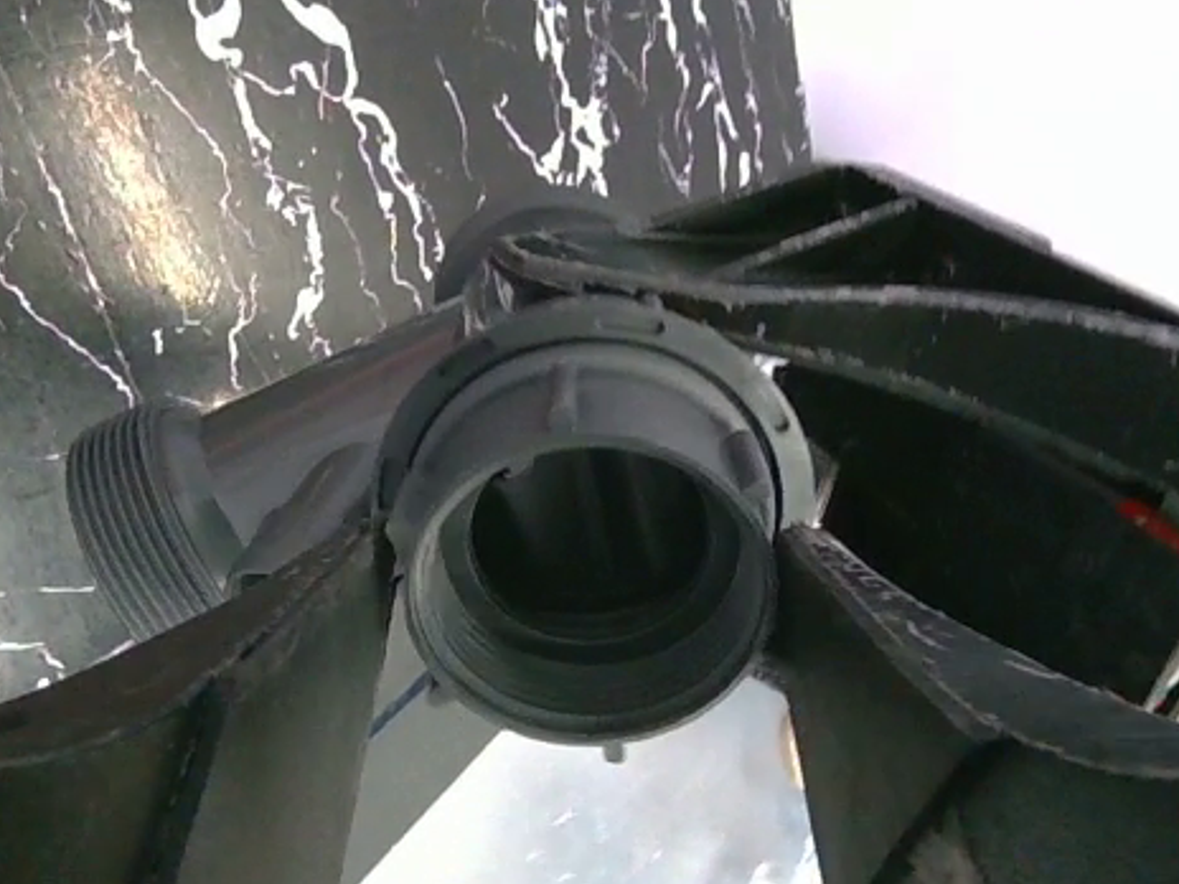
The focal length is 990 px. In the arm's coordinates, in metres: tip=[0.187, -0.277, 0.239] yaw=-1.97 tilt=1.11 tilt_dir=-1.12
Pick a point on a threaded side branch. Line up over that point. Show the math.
Threaded side branch: at (130, 527)
Spot straight below the gripper: (525, 523)
Gap right in the picture ~ -0.025 m
Gap up in the picture ~ -0.007 m
Picture right, in the arm's axes = (cos(yaw), sin(yaw)) = (cos(-1.97), sin(-1.97)) = (-0.389, -0.921)
Picture up, in the arm's axes = (-sin(yaw), cos(yaw)) = (0.921, -0.389)
Move = gap right * picture right + gap up * picture up = -0.025 * (-0.389, -0.921) + (-0.007) * (0.921, -0.389) = (0.003, 0.026) m
Goal = tip + move = (0.187, -0.277) + (0.003, 0.026) = (0.190, -0.251) m
Length of the move = sqrt(0.003**2 + 0.026**2) = 0.026 m
Already lined up (within 0.02 m)? 0.026 >= 0.02, so no
